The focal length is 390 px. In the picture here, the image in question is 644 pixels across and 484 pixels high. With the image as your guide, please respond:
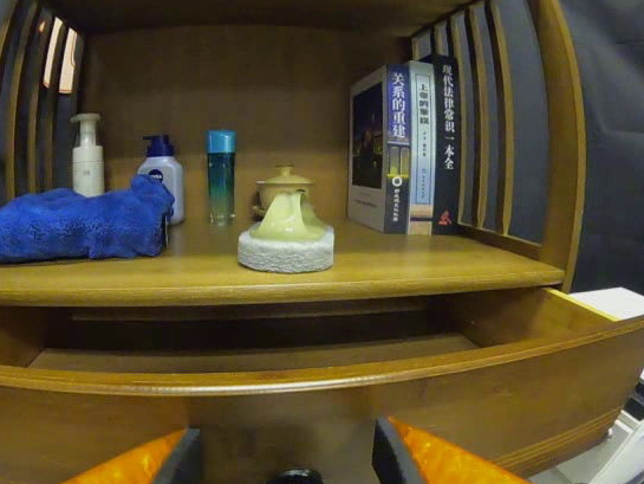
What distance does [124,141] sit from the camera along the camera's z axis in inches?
20.42

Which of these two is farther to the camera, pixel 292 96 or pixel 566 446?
pixel 292 96

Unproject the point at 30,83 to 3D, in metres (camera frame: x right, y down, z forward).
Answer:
(-0.326, -0.225, 0.315)

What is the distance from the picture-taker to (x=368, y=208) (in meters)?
0.524

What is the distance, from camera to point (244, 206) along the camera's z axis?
583mm

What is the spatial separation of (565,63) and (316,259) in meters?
0.316

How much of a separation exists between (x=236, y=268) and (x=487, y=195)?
1.066ft

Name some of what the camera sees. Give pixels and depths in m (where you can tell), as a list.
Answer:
- teal bottle (221, 176): 0.499 m
- blue towel (77, 224): 0.269 m
- blue-capped bottle (161, 174)
- wooden drawer (252, 405): 0.124 m
- countertop (252, 281): 0.256 m
- lidded jar (284, 185)

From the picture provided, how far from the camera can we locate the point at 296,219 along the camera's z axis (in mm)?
288

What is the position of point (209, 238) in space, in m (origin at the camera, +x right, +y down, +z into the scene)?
(-0.121, -0.006, 0.406)

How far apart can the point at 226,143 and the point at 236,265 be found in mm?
262

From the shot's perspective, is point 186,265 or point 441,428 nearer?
point 441,428

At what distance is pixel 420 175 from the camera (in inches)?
18.09

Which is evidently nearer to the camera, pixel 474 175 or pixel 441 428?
pixel 441 428

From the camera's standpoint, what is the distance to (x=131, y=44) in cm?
48.2

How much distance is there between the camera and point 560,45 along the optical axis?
0.879 feet

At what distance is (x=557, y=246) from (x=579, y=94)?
0.167 metres

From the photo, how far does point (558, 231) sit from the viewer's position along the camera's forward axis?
0.311m
